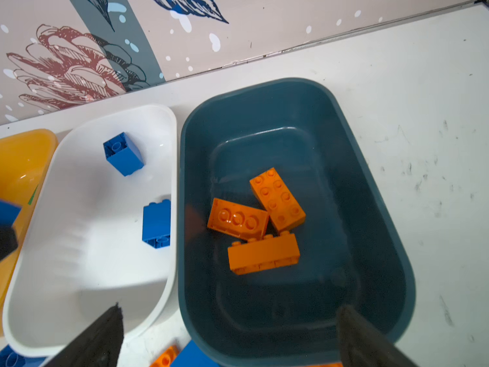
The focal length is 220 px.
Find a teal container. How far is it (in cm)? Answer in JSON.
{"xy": [260, 318], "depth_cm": 20.3}
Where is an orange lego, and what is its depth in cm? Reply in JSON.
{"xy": [269, 253], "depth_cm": 19.7}
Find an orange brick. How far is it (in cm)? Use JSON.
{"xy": [269, 187], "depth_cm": 23.8}
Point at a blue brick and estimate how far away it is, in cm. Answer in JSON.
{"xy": [122, 152], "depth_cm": 28.0}
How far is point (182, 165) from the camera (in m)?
0.220
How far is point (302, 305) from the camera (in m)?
0.201
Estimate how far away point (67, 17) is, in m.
0.349
